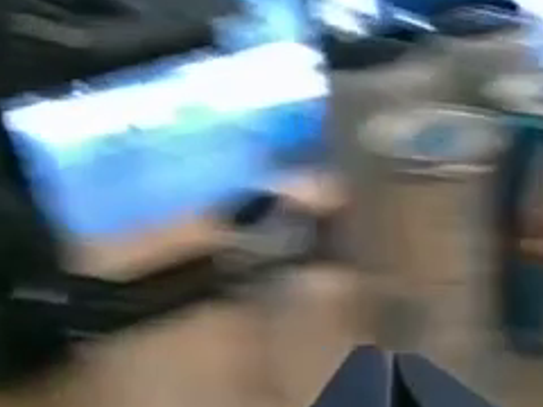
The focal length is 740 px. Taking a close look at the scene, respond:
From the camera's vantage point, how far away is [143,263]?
0.746 meters

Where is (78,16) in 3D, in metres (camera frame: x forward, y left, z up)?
(1.051, 0.262, 0.255)

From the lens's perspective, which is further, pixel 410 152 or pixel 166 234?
pixel 166 234

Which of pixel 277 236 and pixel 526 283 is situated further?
pixel 277 236

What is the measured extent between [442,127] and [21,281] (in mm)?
460

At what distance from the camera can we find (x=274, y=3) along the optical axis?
2.917 meters

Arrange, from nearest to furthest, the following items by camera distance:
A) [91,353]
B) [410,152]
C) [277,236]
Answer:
[410,152] → [277,236] → [91,353]

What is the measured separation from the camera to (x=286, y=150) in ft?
9.280

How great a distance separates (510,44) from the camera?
32.3cm

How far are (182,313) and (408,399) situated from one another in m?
0.613

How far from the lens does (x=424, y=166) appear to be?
0.911 feet

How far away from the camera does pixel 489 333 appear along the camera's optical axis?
341 millimetres

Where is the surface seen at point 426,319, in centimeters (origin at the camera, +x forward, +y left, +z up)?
(30.8, -6.7, -5.0)

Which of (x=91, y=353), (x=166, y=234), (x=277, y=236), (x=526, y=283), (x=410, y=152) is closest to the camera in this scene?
(x=410, y=152)

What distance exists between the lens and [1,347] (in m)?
0.636

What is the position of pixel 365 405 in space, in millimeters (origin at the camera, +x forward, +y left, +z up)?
(81, -11, -23)

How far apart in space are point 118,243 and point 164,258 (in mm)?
79

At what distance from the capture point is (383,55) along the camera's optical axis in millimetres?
316

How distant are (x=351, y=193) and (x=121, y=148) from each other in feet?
9.210

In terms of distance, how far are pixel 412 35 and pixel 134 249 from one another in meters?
0.519

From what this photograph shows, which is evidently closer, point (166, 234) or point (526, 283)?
point (526, 283)

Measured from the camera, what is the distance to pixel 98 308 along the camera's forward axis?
2.236 feet

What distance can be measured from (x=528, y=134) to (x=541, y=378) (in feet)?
0.407
